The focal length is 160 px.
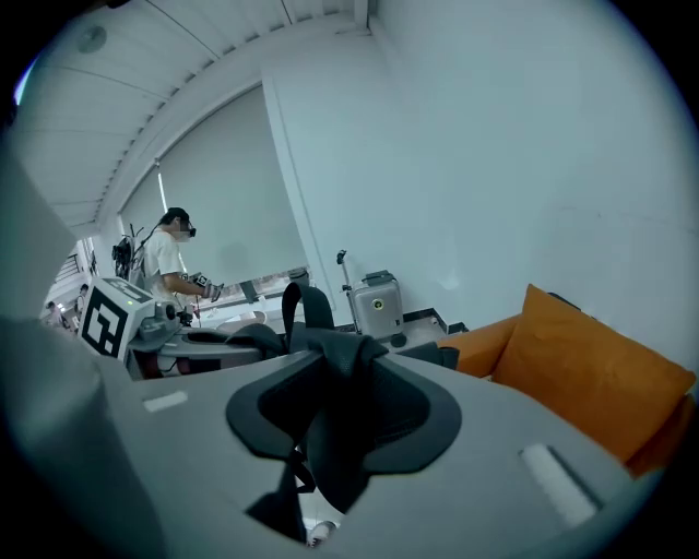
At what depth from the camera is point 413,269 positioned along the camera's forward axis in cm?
134.7

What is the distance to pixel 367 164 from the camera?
1127 mm

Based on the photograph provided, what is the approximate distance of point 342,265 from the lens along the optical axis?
120.4cm

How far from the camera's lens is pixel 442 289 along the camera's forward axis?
1346mm

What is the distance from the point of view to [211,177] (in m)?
1.270

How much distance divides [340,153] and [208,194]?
1.439 metres

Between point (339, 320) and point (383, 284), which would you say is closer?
point (383, 284)

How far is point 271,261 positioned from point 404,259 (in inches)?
48.95

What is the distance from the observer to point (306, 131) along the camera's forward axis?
1068 millimetres

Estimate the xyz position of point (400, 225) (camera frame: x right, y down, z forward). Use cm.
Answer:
(41.5, -38.3, 124.9)

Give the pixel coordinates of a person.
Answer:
(168, 261)

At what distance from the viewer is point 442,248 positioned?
4.091 ft

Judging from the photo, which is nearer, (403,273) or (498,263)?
(498,263)

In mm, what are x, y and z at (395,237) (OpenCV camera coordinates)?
(385, -292, 1283)

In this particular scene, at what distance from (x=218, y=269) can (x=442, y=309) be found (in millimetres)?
2393

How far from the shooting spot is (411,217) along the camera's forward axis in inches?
48.02

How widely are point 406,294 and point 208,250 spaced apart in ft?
7.137

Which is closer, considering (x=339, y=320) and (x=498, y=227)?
(x=498, y=227)
